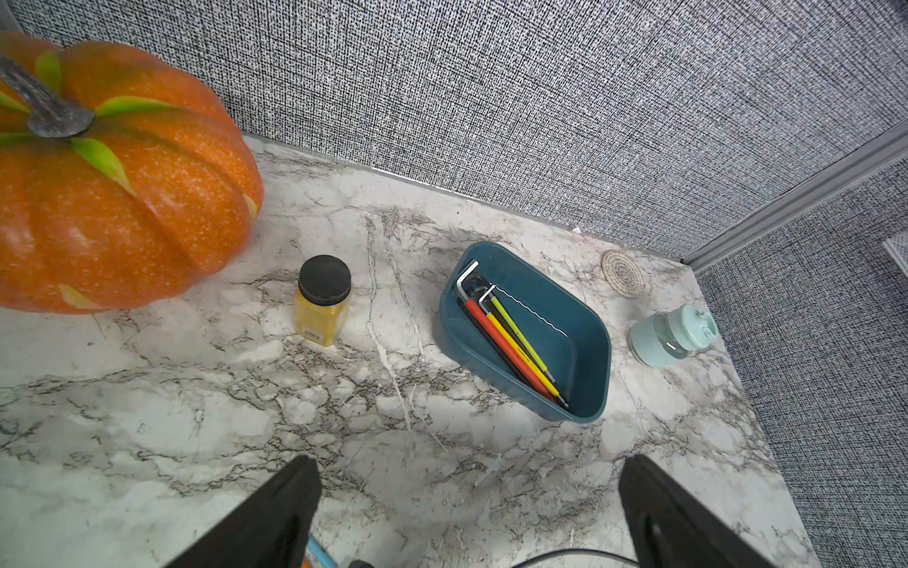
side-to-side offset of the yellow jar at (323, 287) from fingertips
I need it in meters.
For the yellow jar at (323, 287): 0.121 meters to the left.
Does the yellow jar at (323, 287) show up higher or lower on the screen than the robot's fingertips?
In the camera image, the yellow jar at (323, 287) appears higher than the robot's fingertips.
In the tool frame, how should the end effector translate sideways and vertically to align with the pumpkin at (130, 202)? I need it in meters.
The alignment correction needed for the pumpkin at (130, 202) in gripper coordinates is 0.236 meters to the left and 0.038 meters up.
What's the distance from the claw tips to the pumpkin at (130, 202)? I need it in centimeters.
About 29.0 centimeters from the pumpkin at (130, 202).
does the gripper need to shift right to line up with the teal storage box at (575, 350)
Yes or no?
yes
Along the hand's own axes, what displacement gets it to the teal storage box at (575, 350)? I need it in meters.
The hand-frame displacement from the fingertips to the teal storage box at (575, 350) is 0.173 meters to the right, 0.211 meters down and 0.335 meters forward.
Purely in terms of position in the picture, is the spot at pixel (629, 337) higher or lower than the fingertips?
In the picture, the spot at pixel (629, 337) appears higher than the fingertips.
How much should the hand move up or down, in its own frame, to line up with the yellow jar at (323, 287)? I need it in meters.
The up/down move of the end effector in its own frame that lines it up with the yellow jar at (323, 287) is 0.034 meters down.
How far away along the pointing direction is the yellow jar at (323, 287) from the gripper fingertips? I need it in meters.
Looks like 0.183 meters.
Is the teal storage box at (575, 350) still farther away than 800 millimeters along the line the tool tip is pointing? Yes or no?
no
